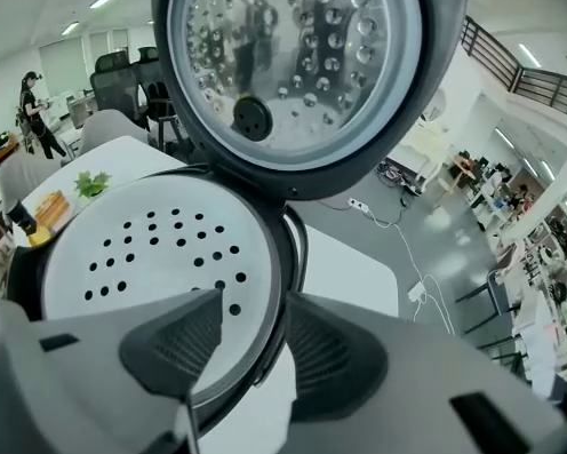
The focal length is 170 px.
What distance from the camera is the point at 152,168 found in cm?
44.7

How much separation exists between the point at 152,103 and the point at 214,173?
1.864 metres

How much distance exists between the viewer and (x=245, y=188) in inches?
8.12

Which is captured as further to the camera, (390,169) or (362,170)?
(390,169)

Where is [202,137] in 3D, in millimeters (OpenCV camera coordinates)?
(-98, -111, 182)

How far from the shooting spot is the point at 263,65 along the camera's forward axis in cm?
10.8

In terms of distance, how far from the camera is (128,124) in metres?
0.720

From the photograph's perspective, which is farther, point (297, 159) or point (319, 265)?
point (319, 265)

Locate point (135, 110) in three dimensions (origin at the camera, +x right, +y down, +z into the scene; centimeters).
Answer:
(-140.2, -111.8, 106.9)

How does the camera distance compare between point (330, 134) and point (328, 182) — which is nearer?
point (330, 134)

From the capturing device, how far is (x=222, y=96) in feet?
0.475

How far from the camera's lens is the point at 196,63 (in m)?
0.123

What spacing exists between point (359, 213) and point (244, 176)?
1.752m

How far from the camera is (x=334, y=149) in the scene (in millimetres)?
130

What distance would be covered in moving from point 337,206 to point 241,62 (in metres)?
1.706

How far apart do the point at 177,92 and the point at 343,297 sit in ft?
1.499

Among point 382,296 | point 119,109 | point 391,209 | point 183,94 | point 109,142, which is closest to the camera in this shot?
point 183,94

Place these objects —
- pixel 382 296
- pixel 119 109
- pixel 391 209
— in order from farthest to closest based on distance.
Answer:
pixel 391 209
pixel 119 109
pixel 382 296

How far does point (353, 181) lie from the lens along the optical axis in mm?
141

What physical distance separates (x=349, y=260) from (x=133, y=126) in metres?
1.373

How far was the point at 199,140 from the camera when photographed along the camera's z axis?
187 millimetres

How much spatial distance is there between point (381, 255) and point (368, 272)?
1255mm

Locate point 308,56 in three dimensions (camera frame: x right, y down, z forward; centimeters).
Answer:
(2.2, -12.0, 9.1)
